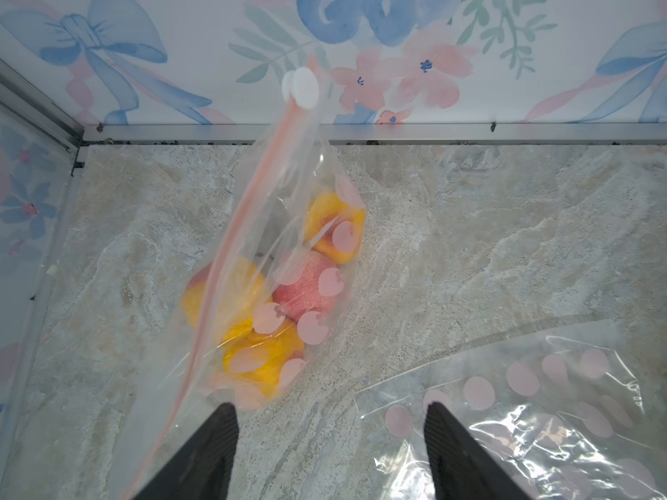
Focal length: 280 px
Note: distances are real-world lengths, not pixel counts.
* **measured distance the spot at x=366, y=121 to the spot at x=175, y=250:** 10.3 inches
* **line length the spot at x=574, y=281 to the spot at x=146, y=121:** 20.3 inches
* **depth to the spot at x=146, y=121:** 14.1 inches
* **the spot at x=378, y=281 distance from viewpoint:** 11.2 inches
